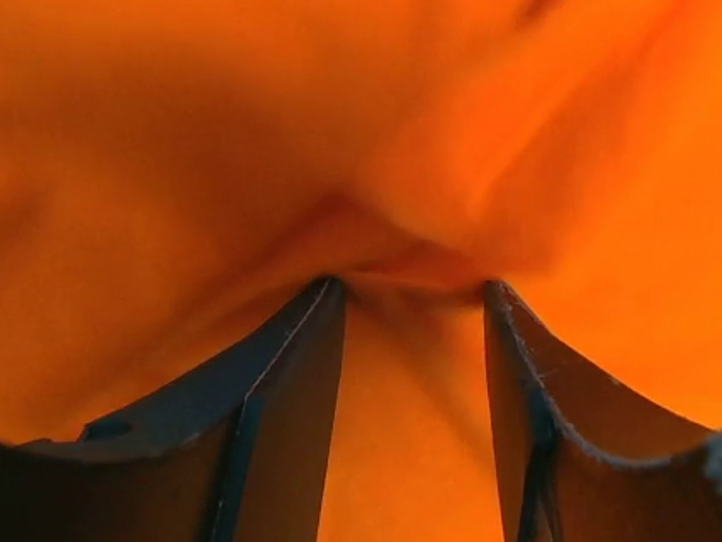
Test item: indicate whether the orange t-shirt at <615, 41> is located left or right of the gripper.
right
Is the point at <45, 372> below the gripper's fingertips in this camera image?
yes
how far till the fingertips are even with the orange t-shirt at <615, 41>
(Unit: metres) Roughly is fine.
0.03
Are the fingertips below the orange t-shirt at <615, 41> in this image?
yes
